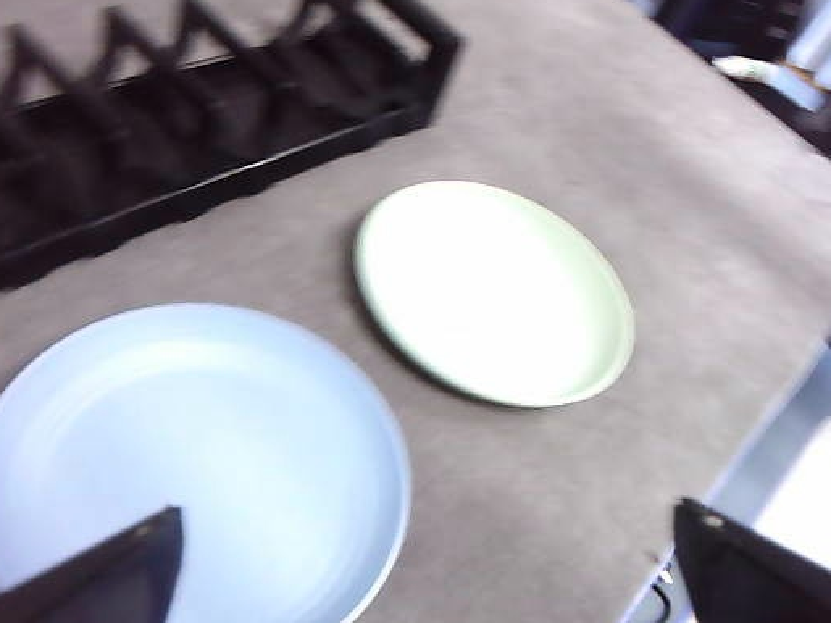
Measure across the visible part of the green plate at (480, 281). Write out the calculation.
True size ≈ 20.5 cm
Opposite edges: (369, 211), (616, 376)
Apparent size = √((616 - 369)² + (376 - 211)²) = 297 px
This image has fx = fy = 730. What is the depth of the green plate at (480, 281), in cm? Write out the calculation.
Distance = focal length · true size / apparent size = 730 · 20.5 / 297 = 50.4 cm
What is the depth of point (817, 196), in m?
0.789
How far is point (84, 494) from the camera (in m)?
0.353
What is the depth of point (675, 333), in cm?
57.4
